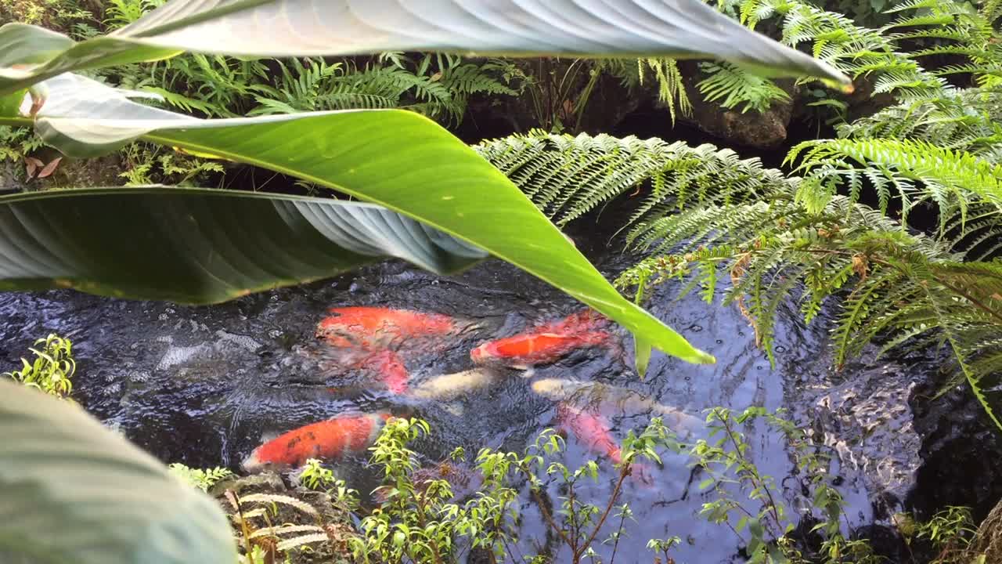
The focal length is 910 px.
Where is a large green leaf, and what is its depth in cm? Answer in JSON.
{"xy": [368, 175], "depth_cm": 96.1}
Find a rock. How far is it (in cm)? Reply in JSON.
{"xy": [736, 118], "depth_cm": 387.3}
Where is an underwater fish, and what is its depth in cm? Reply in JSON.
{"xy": [616, 400], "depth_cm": 253.7}
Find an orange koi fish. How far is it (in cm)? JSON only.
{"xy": [318, 442], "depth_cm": 239.8}
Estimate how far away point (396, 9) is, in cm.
80.7
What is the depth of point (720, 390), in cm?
256.0
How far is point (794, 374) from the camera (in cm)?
256.4
